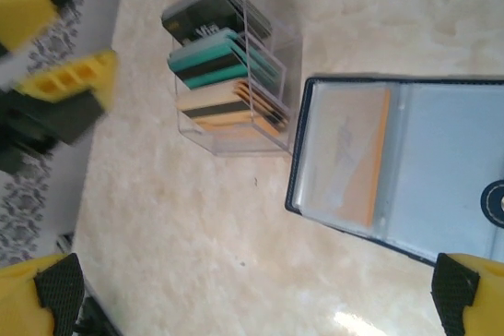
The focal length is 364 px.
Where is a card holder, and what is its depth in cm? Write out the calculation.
Location: (440, 177)
Edge pixels: (398, 251), (426, 80)
Span in pixels = √((426 − 398)² + (251 − 80)²) = 173 px
Physical span ≈ 10.1 cm
Depth = focal length × physical span / span in pixels = 364 × 10.1 / 173 = 21.3 cm
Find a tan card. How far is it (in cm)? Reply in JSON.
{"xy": [344, 154], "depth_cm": 24.1}
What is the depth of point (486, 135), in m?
0.183
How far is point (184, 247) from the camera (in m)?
0.382
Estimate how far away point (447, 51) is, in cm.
21.0
